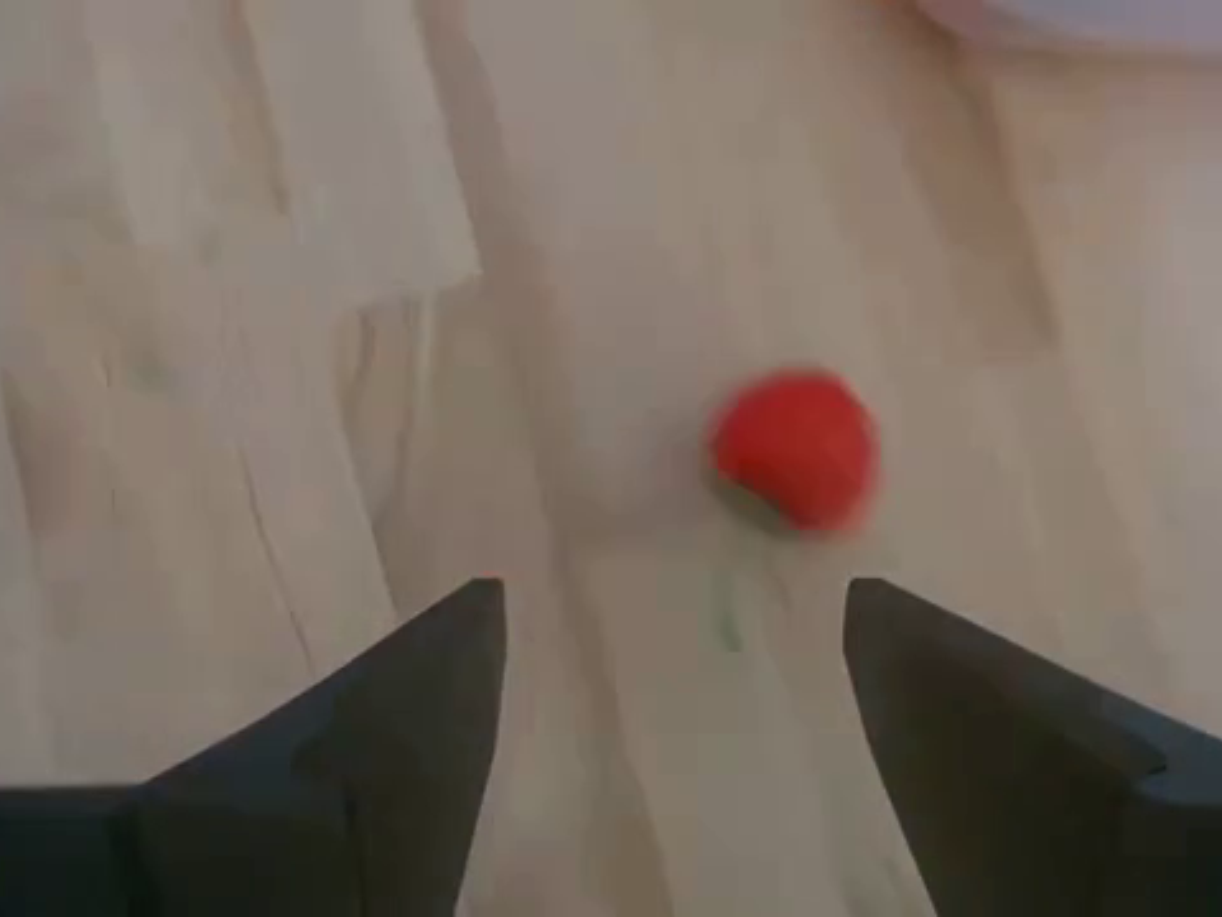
[request] What's the minimum gripper opening that fits around the red strawberry at (x=795, y=452)? Measure in millimetres. Answer in a sentence.
[reply] I'd put it at 41 mm.
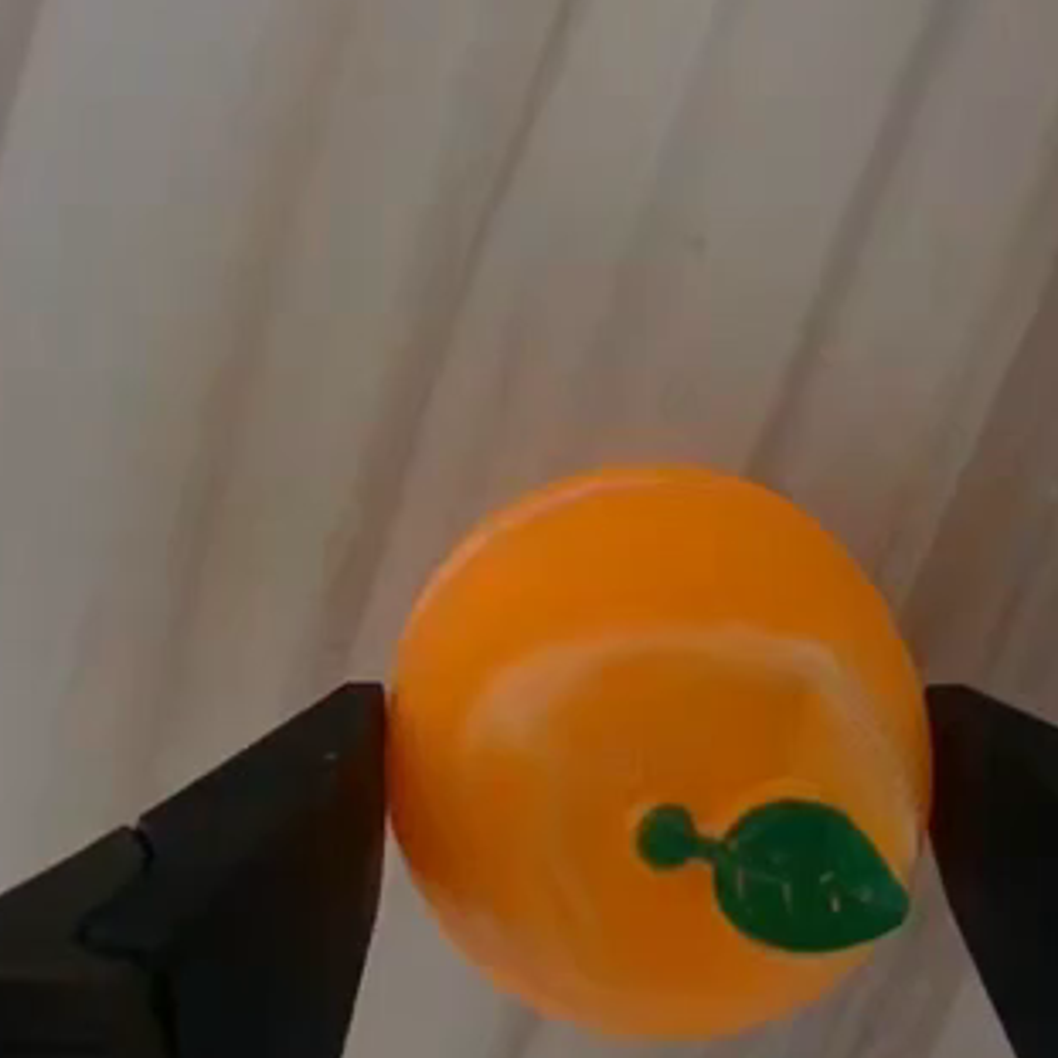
[request] What's the minimum gripper opening that fits around the orange toy fruit at (x=648, y=750)? Measure in millimetres. Answer in a sentence.
[reply] I'd put it at 46 mm.
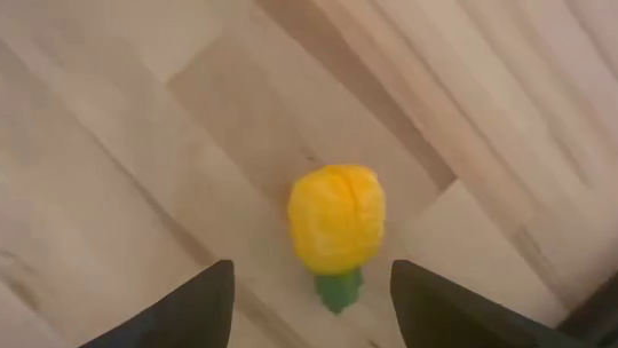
[request] What's the minimum gripper opening that fits around the green stem at (x=339, y=291)? Measure in millimetres. Answer in a sentence.
[reply] I'd put it at 20 mm.
